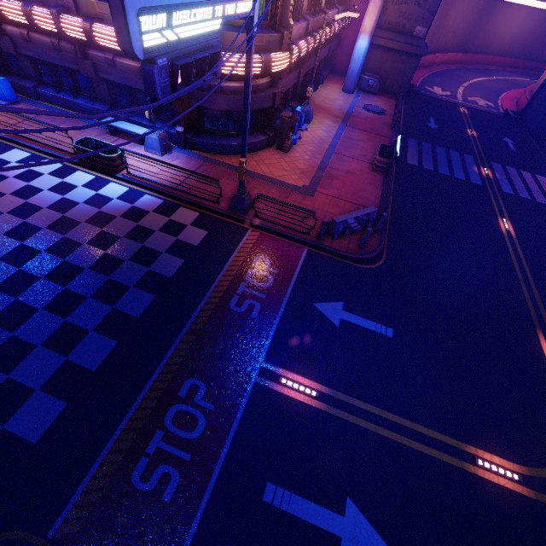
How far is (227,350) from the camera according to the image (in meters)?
8.38

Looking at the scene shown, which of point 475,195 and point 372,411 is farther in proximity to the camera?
point 475,195

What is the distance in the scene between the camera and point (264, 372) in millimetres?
8102

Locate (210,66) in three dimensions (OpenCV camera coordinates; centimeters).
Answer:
(-149, -490, 647)

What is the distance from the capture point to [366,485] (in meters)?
6.68

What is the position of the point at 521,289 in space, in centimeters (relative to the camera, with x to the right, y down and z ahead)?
(1093, 73, 1200)

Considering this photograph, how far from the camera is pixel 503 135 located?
25.1 m

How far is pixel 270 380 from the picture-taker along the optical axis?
26.1 ft

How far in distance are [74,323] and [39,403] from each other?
7.39 feet

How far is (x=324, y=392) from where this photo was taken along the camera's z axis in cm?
798

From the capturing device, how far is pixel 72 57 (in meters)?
13.9

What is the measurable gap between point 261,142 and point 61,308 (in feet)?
42.5

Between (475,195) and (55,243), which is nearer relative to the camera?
(55,243)

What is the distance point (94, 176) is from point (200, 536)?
46.6 ft

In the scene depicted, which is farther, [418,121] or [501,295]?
[418,121]

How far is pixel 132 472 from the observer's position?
623 centimetres

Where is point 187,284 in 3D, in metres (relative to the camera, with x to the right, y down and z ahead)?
(-3.05, 0.41, 9.72)

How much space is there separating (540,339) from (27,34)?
2712 cm

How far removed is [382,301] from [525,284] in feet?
24.3

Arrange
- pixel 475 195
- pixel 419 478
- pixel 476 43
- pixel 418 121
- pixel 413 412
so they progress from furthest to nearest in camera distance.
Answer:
pixel 476 43 → pixel 418 121 → pixel 475 195 → pixel 413 412 → pixel 419 478

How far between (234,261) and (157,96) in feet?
20.7

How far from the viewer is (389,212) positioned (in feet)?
47.4

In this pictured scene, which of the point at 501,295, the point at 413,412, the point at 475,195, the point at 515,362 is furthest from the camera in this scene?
the point at 475,195
